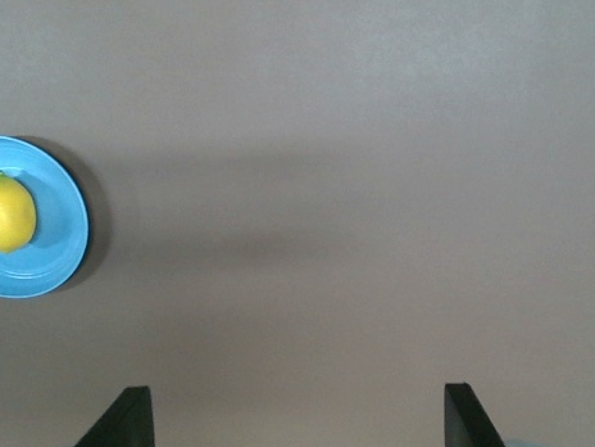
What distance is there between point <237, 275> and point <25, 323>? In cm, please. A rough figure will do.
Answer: approximately 29 cm
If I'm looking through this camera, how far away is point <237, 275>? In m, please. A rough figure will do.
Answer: approximately 0.63 m
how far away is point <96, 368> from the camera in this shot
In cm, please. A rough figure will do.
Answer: approximately 68 cm
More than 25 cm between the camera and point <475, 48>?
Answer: yes
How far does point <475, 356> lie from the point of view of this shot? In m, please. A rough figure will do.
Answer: approximately 0.63 m
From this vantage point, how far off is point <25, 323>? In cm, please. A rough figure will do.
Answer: approximately 67 cm
